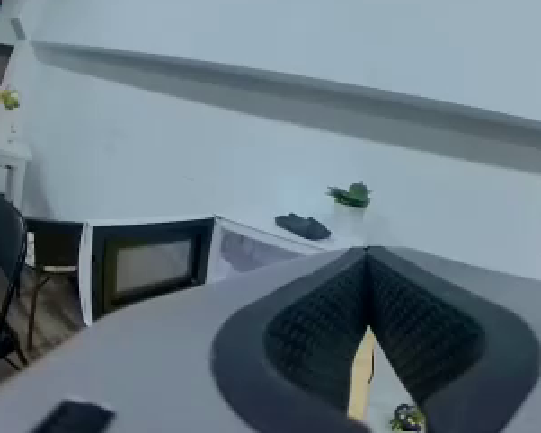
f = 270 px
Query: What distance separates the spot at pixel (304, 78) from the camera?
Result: roughly 847 millimetres
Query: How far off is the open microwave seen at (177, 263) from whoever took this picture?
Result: roughly 791 millimetres
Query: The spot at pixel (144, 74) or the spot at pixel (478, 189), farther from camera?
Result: the spot at pixel (144, 74)
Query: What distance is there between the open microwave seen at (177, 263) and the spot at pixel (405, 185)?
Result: roughly 740 millimetres
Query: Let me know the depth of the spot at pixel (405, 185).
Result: roughly 861 millimetres
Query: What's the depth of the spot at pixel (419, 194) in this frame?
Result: roughly 844 millimetres
